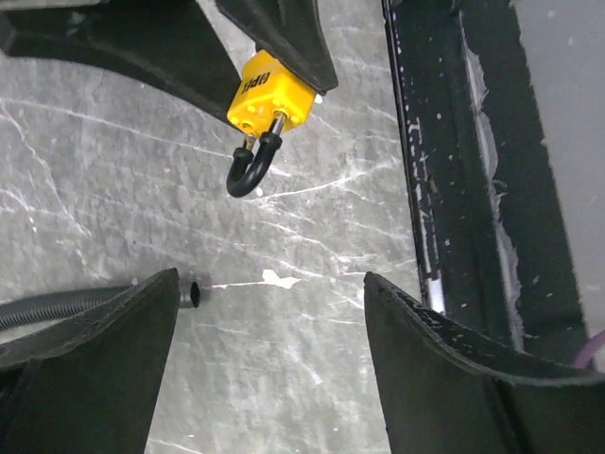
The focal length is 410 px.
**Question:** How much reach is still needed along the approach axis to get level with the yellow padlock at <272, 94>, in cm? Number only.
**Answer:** 8.3

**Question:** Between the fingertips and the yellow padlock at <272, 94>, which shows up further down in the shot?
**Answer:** The fingertips.

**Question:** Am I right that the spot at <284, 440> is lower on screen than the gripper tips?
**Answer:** Yes.

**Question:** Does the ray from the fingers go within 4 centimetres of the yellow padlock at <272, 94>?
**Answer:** Yes.

